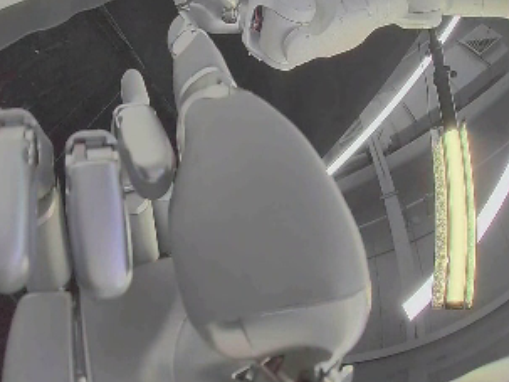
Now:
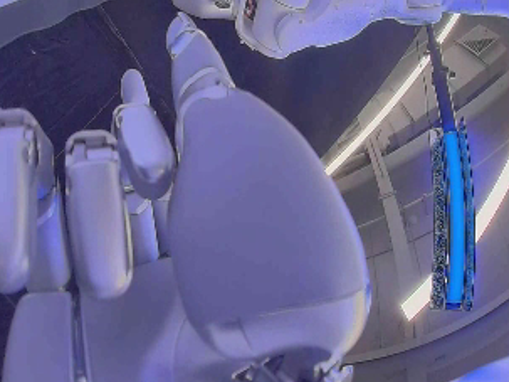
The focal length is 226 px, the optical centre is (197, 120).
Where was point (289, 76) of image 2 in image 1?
[291, 78]
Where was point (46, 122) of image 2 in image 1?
[48, 121]
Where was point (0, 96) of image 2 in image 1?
[4, 95]
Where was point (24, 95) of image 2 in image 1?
[27, 94]
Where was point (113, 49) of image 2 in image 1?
[116, 49]
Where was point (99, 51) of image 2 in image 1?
[102, 51]
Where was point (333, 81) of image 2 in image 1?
[335, 81]
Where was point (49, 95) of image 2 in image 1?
[52, 94]
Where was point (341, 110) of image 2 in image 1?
[343, 110]
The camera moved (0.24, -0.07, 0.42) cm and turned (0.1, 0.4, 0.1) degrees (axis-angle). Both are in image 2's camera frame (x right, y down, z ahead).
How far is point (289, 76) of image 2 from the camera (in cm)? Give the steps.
Same point in image 1: (291, 78)
Lens distortion: too large to triangulate
Estimated depth: about 103.0 cm
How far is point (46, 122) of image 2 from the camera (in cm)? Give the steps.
Same point in image 1: (48, 121)
Lens distortion: too large to triangulate
Estimated depth: about 66.7 cm
